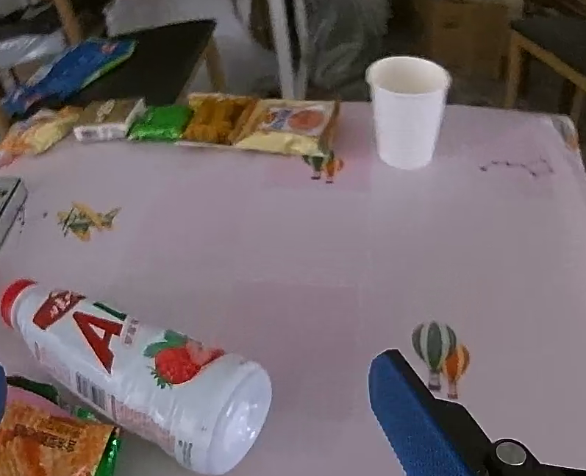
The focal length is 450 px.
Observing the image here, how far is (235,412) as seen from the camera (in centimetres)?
19.9

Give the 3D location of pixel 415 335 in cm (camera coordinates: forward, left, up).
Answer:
(28.1, -8.1, -6.1)

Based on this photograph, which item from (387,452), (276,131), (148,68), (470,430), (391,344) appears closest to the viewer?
(470,430)

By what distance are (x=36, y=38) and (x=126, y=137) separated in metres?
1.07

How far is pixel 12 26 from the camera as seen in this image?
1.14 meters

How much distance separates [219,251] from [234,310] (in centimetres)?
5.8

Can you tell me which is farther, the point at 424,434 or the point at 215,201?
the point at 215,201

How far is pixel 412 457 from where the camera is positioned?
3.63 inches

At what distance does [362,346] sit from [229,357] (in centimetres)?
10.0

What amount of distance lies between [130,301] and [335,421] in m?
0.17

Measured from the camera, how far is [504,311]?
0.29 metres

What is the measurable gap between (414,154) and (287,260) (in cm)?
15.2

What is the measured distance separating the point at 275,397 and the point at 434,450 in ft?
0.60

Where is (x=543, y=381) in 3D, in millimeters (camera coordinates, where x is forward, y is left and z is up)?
(251, -168, -89)

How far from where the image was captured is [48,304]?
24.4 cm

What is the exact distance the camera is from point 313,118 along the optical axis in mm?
427

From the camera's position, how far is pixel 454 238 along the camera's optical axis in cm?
33.8

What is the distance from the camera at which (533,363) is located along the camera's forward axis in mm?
261

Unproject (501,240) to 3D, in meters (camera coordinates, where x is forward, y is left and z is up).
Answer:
(0.334, -0.168, -0.002)

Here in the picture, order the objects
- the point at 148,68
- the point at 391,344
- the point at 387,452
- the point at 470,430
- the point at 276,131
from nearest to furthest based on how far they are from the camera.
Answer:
1. the point at 470,430
2. the point at 387,452
3. the point at 391,344
4. the point at 276,131
5. the point at 148,68

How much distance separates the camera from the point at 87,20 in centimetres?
127.7

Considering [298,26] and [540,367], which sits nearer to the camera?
[540,367]

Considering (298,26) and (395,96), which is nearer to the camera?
(395,96)
